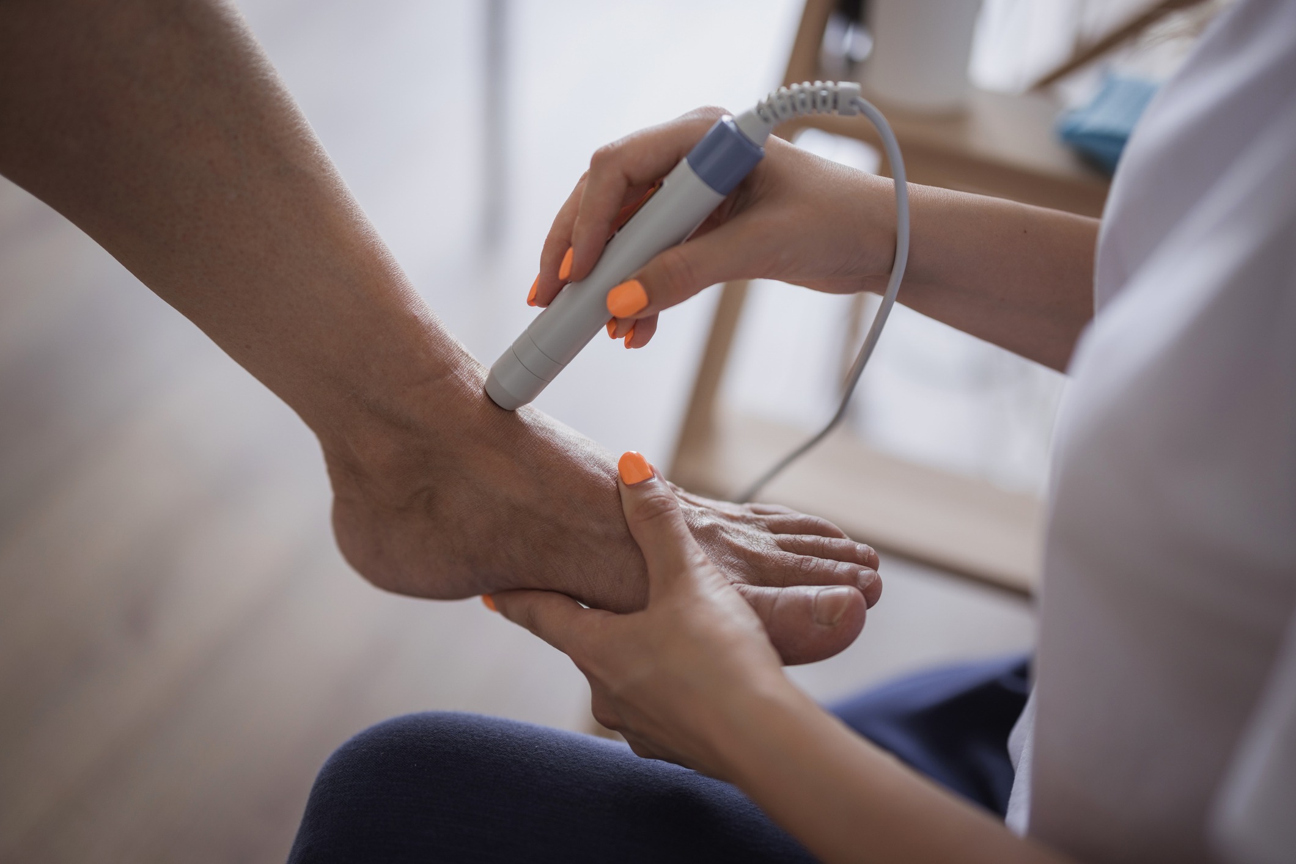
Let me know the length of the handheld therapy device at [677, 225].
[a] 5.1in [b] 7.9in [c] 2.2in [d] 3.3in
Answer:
[b]
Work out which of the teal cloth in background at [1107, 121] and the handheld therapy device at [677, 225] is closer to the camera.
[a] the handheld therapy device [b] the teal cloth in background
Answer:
[a]
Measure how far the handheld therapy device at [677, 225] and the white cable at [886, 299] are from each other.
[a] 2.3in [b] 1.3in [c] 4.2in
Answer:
[c]
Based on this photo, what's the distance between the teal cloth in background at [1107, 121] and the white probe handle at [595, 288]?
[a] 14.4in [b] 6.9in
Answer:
[a]
